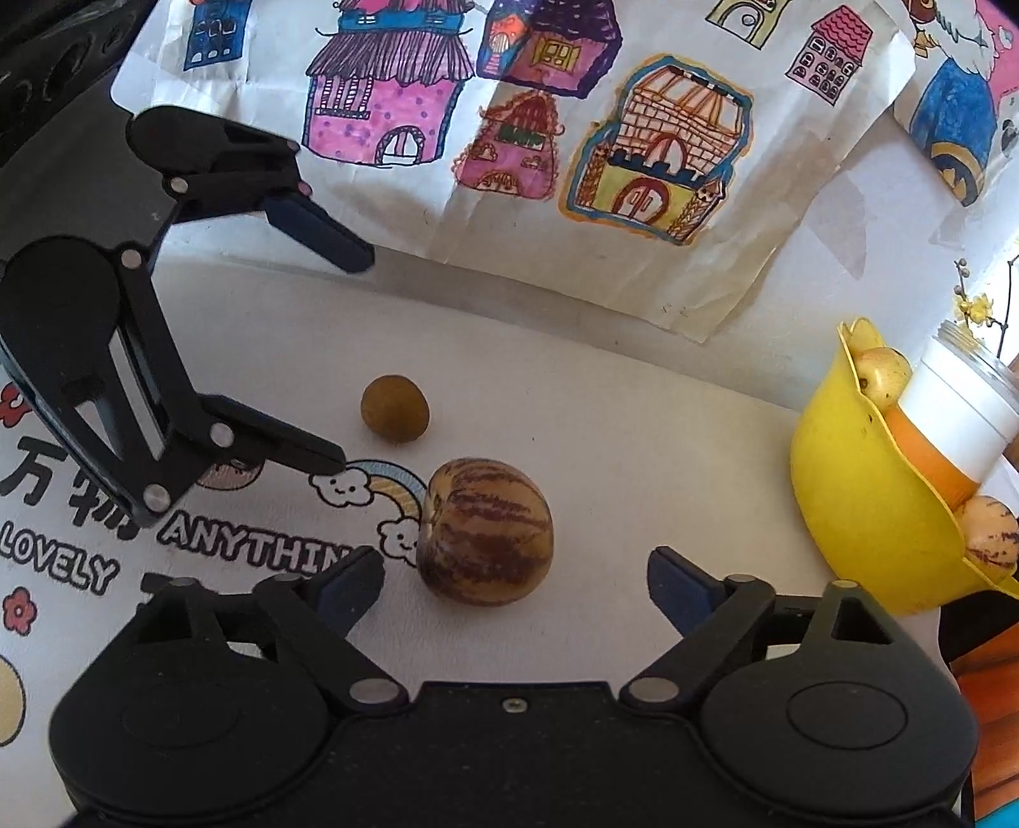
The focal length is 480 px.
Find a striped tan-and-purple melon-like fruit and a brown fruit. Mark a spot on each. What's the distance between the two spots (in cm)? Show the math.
Striped tan-and-purple melon-like fruit: pixel (486, 527), depth ≈ 14.0 cm
Brown fruit: pixel (394, 406), depth ≈ 18.8 cm
Gap in the image plane ≈ 5.6 cm
Depth gap = 18.8 − 14.0 = 4.8 cm
Distance = √(gap in the image plane² + depth gap²) = √(5.6² + 4.8²) = 7.4 cm
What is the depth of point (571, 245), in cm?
23.3
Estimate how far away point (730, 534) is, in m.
0.230
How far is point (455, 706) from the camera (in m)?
0.052
